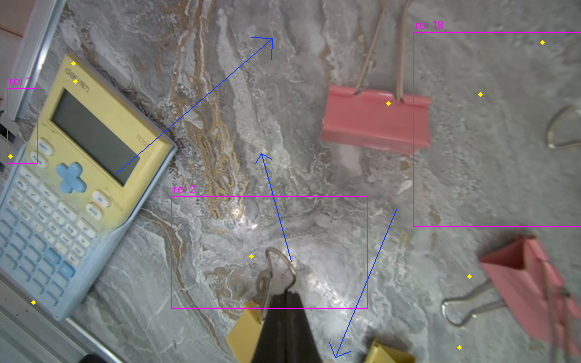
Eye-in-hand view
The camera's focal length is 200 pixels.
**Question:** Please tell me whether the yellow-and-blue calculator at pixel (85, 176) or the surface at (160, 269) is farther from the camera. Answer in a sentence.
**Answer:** The surface at (160, 269) is the more distant one.

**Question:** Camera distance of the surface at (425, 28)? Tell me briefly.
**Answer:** About 10.2 centimetres from the camera.

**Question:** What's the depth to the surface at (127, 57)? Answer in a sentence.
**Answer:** I'd say 12.5 centimetres.

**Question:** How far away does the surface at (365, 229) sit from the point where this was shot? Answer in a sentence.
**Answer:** It's 12.3 centimetres away.

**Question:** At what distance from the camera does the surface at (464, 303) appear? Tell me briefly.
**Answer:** Roughly 12.3 centimetres.

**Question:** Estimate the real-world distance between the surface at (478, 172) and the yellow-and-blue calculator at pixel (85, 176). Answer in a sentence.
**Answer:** My estimate is 22.9 centimetres.

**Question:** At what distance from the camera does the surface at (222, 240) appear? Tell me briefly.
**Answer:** Around 13.8 centimetres.

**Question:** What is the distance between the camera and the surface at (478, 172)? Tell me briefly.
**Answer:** About 11.0 centimetres from the camera.

